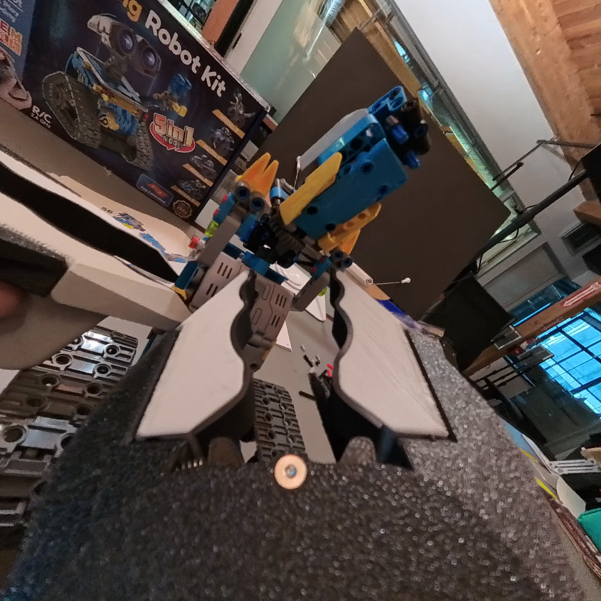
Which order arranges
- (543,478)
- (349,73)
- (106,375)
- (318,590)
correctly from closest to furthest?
(318,590) → (106,375) → (349,73) → (543,478)

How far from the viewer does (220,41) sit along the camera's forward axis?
3.752ft

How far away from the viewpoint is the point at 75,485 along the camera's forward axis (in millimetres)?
52

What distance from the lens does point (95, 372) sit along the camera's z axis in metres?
0.122

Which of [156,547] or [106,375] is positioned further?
[106,375]

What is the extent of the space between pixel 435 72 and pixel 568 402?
17.689 feet

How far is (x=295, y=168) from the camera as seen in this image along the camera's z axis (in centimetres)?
44.7

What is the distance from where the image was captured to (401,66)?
3.452 metres

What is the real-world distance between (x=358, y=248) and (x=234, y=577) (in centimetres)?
49.5

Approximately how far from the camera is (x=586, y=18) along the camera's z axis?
2672 millimetres

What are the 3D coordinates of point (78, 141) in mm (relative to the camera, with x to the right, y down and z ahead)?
(-322, -232, 380)

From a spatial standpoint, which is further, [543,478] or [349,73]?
[543,478]

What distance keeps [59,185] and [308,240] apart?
0.132 m

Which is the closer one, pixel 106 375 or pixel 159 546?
pixel 159 546

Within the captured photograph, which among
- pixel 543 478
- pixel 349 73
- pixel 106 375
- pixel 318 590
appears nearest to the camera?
pixel 318 590

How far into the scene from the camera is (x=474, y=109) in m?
3.364

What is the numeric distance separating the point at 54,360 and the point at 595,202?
602.7 centimetres

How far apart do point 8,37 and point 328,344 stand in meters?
0.608

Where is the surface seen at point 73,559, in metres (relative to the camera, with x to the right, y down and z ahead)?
(-0.035, 0.040, 0.040)

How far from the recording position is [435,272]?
54.0cm

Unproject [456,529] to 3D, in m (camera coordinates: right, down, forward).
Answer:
(0.026, 0.038, 0.045)

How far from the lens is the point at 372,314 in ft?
0.330

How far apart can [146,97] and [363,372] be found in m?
0.456
